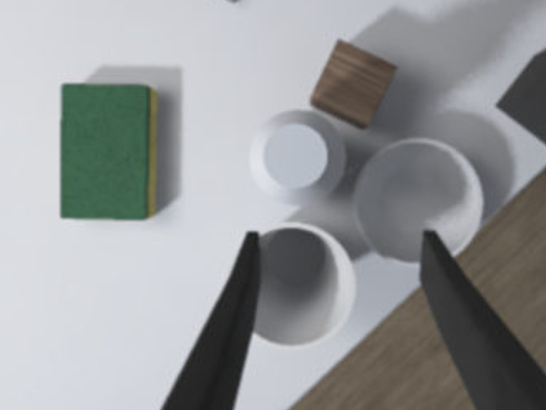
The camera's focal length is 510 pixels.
Estimate depth: the cup at 301,286. Report lengths in centimeters.
=> 41.4 cm
How far from the camera would you say the bottle at 297,158 is? Report lengths in centimeters.
=> 23.9 cm
Could you work out the distance between the cup at 301,286 and the sponge at 107,151? Report lengths in centimeters.
=> 18.4 cm
Out of the spot at 176,85 and the cube at 352,85, which one is the farther away?
=> The spot at 176,85
